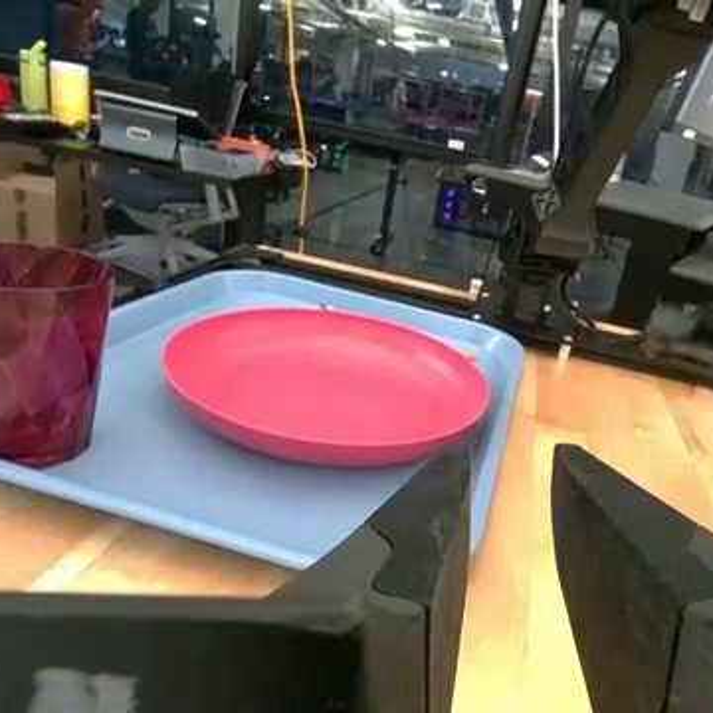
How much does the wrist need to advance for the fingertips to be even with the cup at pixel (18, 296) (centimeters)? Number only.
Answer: 22.7
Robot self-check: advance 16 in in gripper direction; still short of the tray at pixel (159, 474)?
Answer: no
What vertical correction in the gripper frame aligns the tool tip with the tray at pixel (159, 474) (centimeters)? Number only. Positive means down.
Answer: 14.7
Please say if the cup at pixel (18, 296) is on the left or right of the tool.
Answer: left
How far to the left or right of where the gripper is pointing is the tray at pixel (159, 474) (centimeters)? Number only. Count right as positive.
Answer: -19.3
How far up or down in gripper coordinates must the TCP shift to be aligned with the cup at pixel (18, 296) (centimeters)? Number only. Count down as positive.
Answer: 2.5
